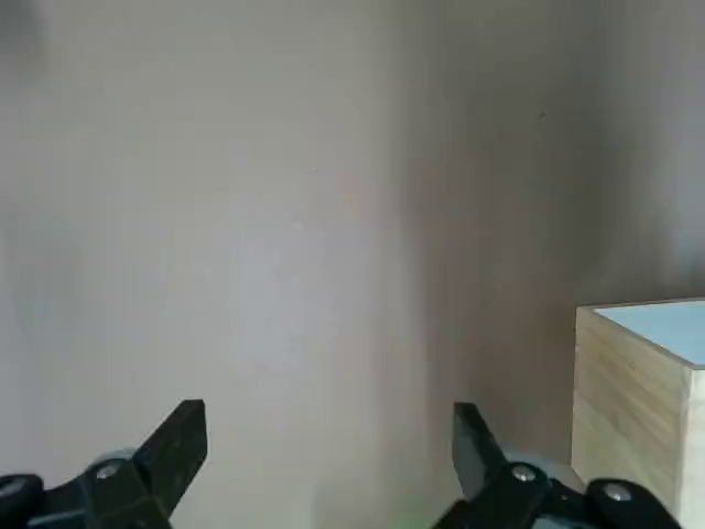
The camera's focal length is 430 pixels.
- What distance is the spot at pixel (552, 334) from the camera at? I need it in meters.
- Around 0.607 meters
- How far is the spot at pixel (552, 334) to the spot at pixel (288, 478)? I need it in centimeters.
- Around 45.0 centimeters
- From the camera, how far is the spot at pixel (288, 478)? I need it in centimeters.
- Around 65.3 centimeters
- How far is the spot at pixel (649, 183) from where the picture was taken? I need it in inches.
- Around 22.2 inches
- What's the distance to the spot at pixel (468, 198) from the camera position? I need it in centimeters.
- Around 56.7 centimeters
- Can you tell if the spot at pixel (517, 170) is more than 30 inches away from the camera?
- No
